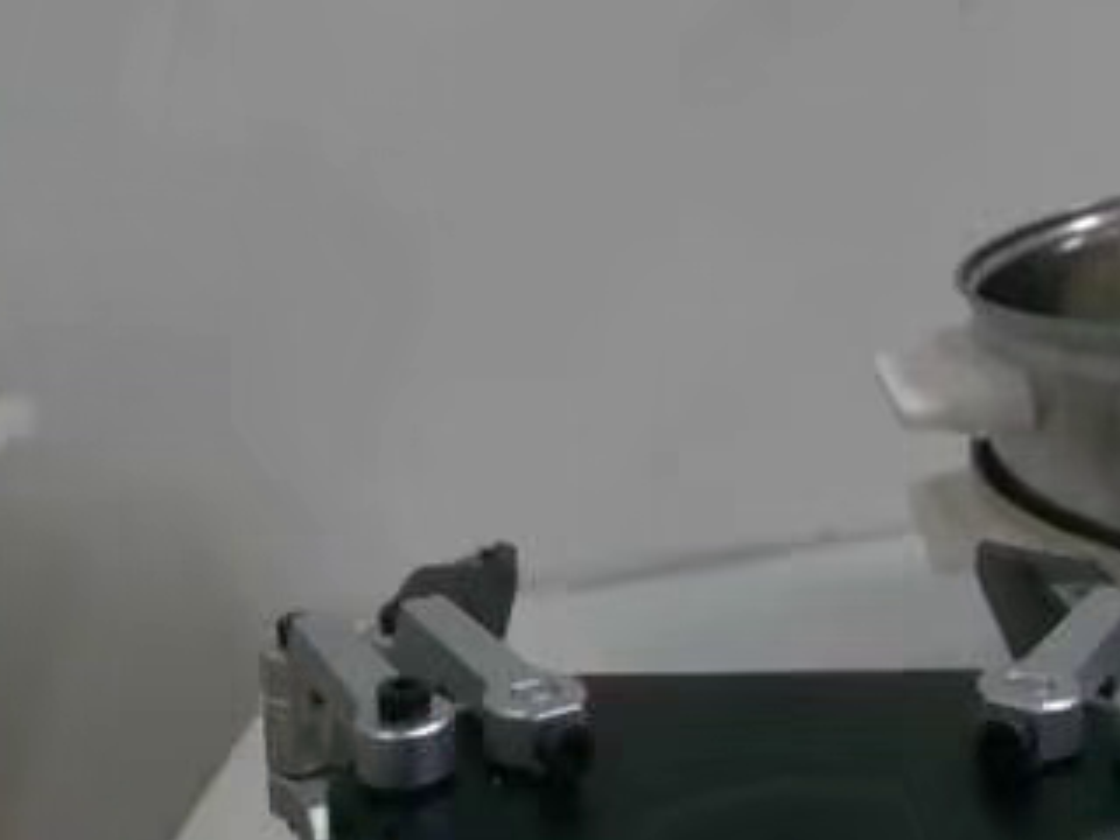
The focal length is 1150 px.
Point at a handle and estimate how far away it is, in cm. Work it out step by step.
Pixel: (953, 390)
Endpoints: (883, 381), (1027, 381)
Size in the image = 1027 - 883 = 144 px
Physical size: about 5.4 cm
Depth = focal length * physical size / size in the image = 1150 * 5.4 / 144 = 43.1 cm
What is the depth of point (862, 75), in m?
0.702
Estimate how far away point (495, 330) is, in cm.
72.9
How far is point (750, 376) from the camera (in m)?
0.737
